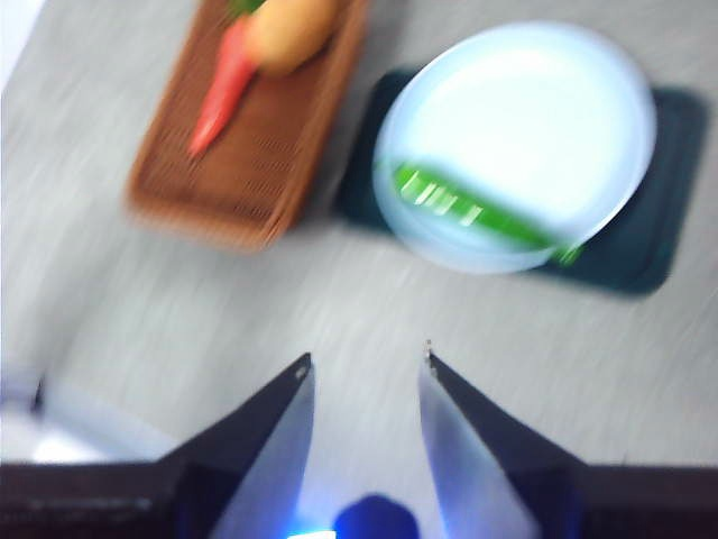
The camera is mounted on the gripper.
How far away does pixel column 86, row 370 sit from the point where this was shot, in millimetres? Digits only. 531
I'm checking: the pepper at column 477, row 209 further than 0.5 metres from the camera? No
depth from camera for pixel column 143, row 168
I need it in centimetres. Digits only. 48.6
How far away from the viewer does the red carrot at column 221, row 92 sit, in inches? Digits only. 19.5
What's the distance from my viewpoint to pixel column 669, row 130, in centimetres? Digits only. 36.2
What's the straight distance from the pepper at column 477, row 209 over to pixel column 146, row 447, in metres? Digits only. 0.372
